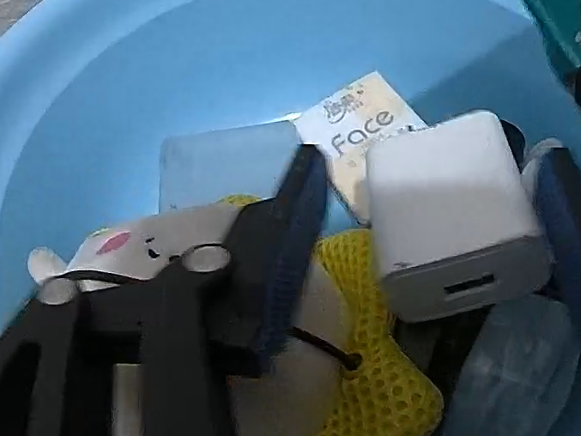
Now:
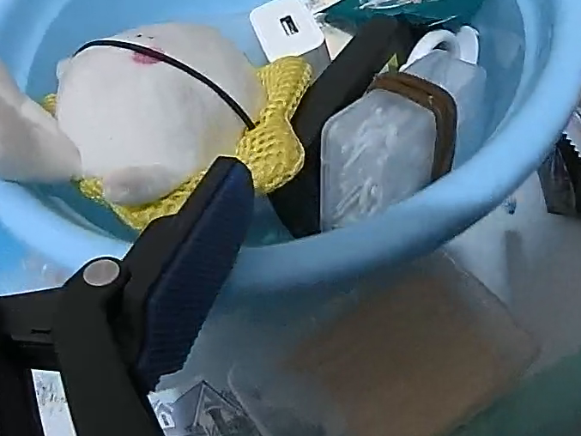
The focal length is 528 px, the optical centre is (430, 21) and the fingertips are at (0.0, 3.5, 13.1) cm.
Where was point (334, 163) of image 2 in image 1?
[470, 410]
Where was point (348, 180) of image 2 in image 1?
[490, 423]
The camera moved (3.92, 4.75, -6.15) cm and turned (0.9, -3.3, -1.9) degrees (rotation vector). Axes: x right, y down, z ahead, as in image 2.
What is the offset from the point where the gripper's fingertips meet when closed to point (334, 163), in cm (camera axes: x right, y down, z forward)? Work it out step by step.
In image 1: (470, 410)
Lens distortion: too large to triangulate
Depth by eye ≈ 15.6 cm
Right of the camera ≈ -2.9 cm
Down from the camera ≈ 4.4 cm
Offset = (right, down, depth) - fingertips = (-2.9, 4.4, 15.6) - (0.0, 3.5, 13.1) = (-2.9, 0.9, 2.5) cm
Is that point where the fingertips would close? no
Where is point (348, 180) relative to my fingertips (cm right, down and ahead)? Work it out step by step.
In image 1: (490, 423)
Lens distortion: too large to triangulate
Depth by eye ≈ 15.5 cm
Right of the camera ≈ -2.5 cm
Down from the camera ≈ 4.9 cm
Offset = (right, down, depth) - fingertips = (-2.5, 4.9, 15.5) - (0.0, 3.5, 13.1) = (-2.5, 1.4, 2.4) cm
Is that point where the fingertips would close? no
